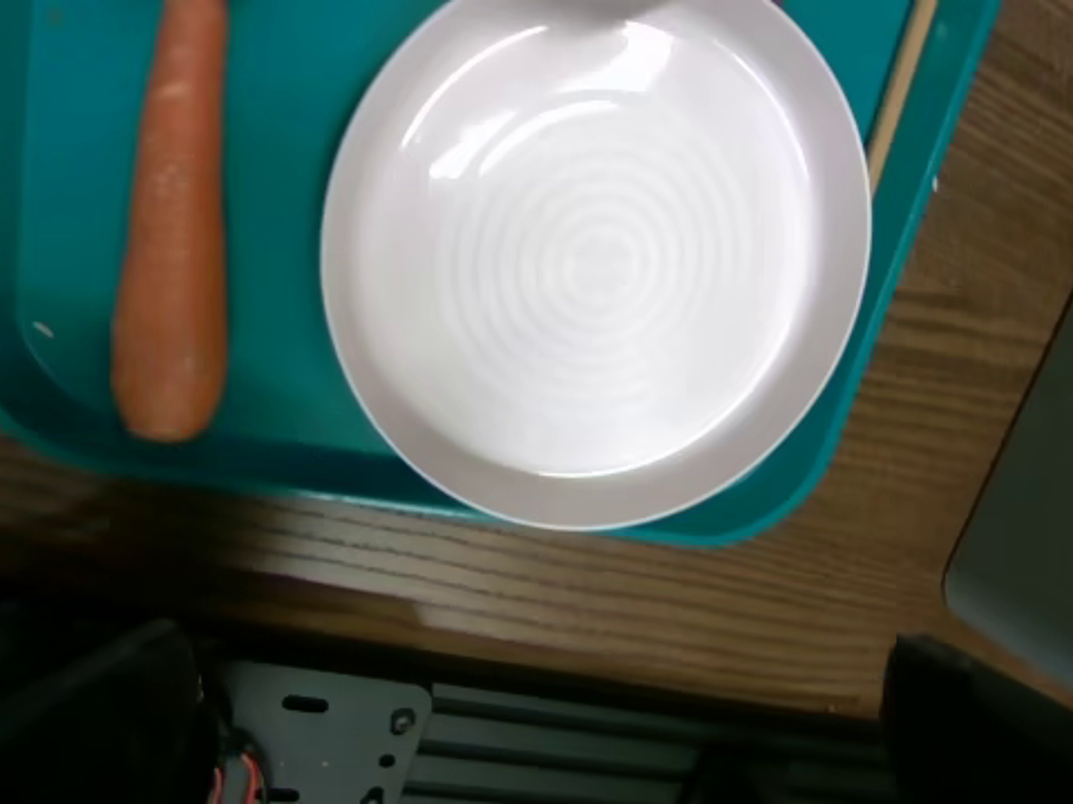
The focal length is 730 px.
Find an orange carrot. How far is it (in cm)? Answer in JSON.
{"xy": [168, 322], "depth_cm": 20.3}
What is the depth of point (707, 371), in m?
0.276
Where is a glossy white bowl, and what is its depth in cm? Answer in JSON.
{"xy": [595, 237], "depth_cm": 25.0}
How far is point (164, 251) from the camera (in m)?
0.200
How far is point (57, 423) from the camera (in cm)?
22.0
